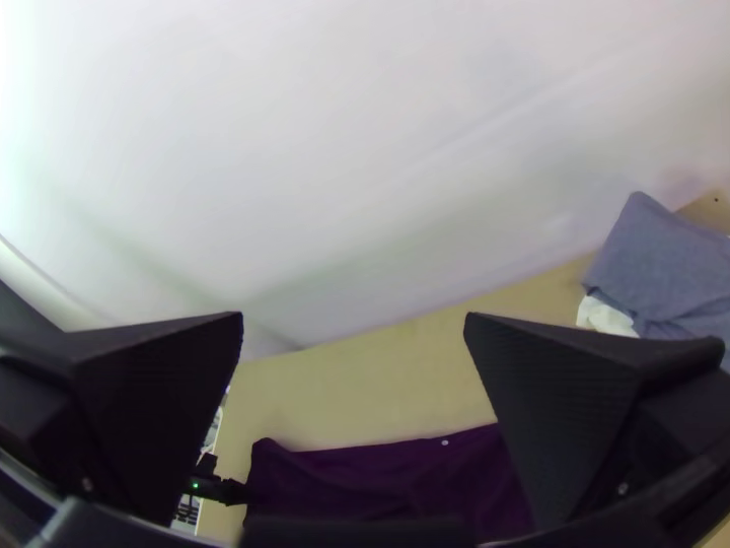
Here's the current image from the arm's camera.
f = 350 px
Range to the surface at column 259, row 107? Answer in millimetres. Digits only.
419
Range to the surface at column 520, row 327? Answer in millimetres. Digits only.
79
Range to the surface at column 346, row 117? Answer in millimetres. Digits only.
428
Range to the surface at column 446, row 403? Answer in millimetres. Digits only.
506
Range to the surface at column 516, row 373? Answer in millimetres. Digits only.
79
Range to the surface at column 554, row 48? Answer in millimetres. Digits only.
311
